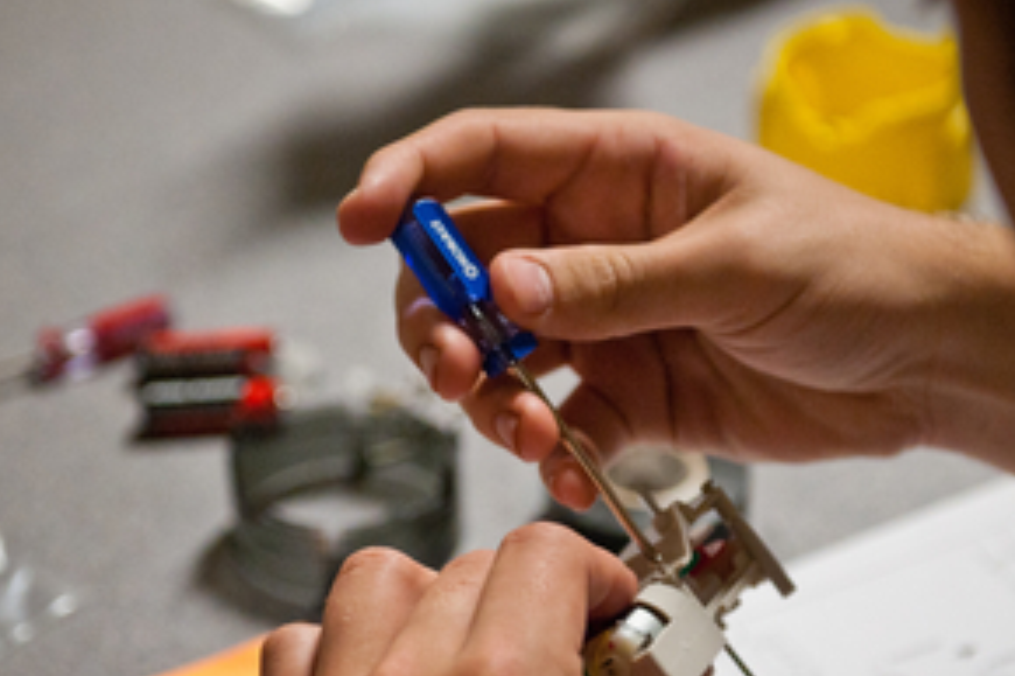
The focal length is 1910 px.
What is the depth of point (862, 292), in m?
0.51
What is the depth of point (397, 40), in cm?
85.8
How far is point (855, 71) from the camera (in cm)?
68.6
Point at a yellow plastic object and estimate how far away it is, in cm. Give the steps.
Location: (869, 110)
Edges: (771, 50), (971, 169)
Size in the image = sqrt((971 - 771)**2 + (169 - 50)**2) = 233 px
True size ~ 8.0 cm
Distance = focal length * true size / size in the image = 1910 * 8.0 / 233 = 65.6 cm
